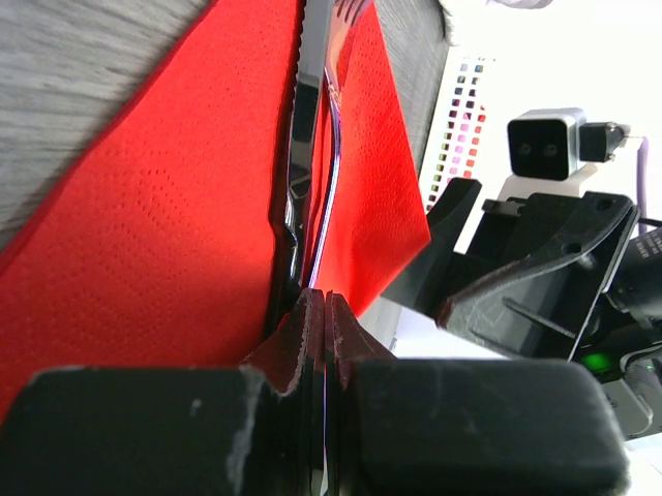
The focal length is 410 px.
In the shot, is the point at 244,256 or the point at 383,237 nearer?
the point at 244,256

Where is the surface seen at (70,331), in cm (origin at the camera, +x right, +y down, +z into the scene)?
(-4.0, 1.2, 6.2)

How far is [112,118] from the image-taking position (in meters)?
0.060

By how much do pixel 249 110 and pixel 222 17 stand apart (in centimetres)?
2.0

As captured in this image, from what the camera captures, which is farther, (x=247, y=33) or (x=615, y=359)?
(x=615, y=359)

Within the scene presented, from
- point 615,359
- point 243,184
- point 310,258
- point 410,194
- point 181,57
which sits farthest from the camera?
point 615,359

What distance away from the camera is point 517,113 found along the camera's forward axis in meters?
0.366

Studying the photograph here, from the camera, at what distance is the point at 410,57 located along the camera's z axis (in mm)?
246

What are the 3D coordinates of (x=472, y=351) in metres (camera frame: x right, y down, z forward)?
(0.263, 0.191, 0.759)

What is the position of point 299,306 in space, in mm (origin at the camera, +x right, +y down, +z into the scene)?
(-10, 17, 122)

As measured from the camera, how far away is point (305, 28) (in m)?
0.101

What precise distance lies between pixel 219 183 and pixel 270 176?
23 millimetres

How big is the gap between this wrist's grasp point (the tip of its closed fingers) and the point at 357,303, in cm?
5.2

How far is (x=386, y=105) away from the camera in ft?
0.507

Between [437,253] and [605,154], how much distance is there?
12.0 centimetres

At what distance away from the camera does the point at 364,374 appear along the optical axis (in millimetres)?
34

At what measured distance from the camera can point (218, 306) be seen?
0.099 metres

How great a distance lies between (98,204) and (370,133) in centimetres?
11.4

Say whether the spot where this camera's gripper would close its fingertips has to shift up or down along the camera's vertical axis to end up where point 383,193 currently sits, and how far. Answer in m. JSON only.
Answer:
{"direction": "up", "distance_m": 0.042}

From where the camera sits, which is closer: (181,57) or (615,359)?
(181,57)

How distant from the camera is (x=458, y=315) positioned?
0.577 feet

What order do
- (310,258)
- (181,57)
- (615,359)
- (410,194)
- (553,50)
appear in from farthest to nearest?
1. (553,50)
2. (615,359)
3. (410,194)
4. (310,258)
5. (181,57)

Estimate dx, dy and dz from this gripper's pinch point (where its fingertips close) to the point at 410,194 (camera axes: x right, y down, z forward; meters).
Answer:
(0.038, -0.043, 0.030)

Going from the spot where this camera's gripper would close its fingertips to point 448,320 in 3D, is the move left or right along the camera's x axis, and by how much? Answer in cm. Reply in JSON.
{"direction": "right", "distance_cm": 5.3}

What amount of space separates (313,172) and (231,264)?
4.5 cm

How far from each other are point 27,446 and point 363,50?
5.52 inches

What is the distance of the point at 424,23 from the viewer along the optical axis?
0.262 meters
